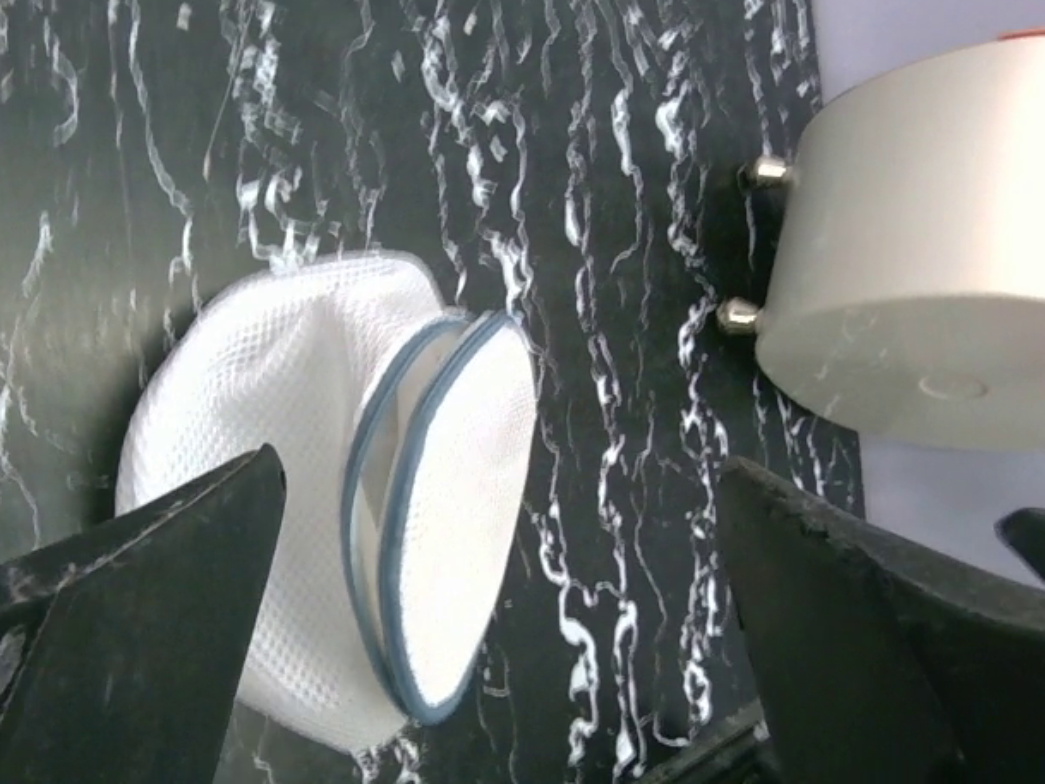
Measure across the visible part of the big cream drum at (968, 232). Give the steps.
Real span ~ 26.6 cm
Opposite edges: (961, 446), (975, 47)
Span in pixels = sqrt((975 - 961)**2 + (446 - 47)**2) = 399 px
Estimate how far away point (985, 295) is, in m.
0.366
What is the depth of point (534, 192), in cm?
41.9
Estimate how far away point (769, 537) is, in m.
0.117
